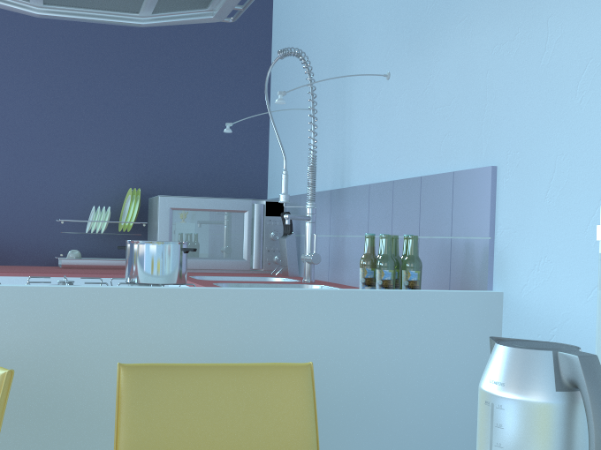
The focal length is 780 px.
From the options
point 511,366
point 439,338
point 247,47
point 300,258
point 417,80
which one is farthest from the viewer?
point 247,47

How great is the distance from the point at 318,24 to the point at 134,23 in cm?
129

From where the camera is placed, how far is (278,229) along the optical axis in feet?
12.2

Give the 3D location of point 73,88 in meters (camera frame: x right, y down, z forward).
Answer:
(-1.11, -0.67, 3.80)

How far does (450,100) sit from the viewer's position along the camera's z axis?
2306 mm

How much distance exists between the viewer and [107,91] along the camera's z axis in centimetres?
385

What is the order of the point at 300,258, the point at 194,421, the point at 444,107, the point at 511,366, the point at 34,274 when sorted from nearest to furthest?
the point at 511,366 → the point at 194,421 → the point at 444,107 → the point at 34,274 → the point at 300,258

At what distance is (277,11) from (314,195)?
1.41 meters

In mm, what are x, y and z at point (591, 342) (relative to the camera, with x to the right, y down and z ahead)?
(611, 249, 1691)

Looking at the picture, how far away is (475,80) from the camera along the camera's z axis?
2.18 meters

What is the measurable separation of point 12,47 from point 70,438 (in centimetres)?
259

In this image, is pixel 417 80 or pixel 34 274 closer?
pixel 417 80

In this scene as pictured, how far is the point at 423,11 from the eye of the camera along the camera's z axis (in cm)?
249

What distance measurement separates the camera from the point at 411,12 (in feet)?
8.43

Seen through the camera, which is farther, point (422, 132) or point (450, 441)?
point (422, 132)

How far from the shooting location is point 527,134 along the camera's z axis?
6.37 ft

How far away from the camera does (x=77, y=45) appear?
380 centimetres

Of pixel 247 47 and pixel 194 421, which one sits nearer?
pixel 194 421

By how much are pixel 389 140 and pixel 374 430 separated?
1.12 meters

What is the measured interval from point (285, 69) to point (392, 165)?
4.59 ft

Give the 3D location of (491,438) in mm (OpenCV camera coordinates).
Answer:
(198, 222, 823)

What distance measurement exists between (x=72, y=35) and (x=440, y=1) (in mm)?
2095

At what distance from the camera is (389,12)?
273 cm
